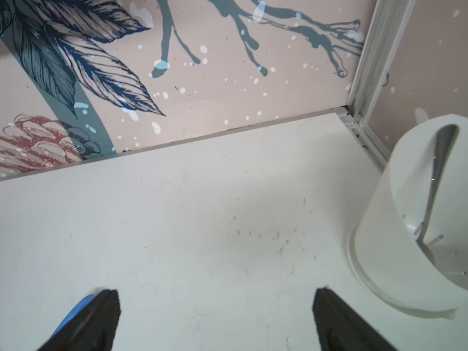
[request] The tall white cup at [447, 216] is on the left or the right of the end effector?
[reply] right
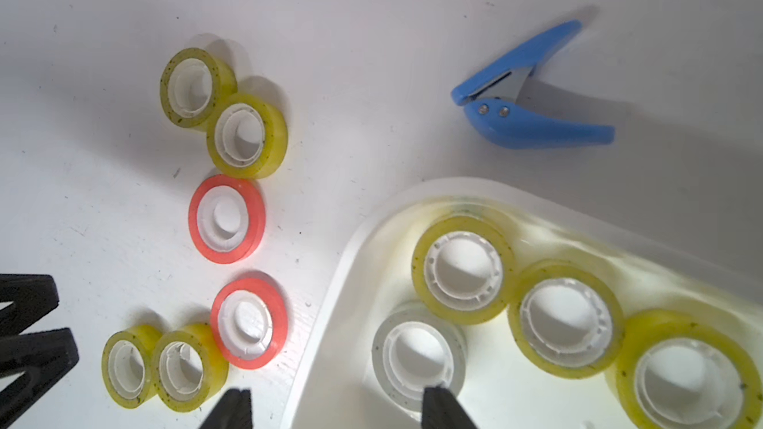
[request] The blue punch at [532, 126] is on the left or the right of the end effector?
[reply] right
